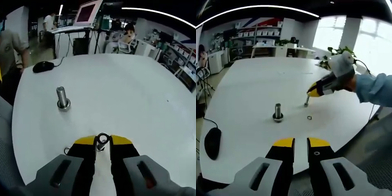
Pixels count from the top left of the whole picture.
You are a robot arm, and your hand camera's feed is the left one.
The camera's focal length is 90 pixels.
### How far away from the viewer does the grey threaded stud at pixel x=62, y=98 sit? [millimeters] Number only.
189

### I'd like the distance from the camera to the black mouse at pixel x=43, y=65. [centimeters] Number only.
31.9

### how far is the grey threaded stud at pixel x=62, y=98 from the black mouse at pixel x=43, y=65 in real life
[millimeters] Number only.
259

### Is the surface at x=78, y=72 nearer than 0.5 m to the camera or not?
Yes

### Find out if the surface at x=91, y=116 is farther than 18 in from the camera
No

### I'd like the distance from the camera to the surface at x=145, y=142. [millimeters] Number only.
181

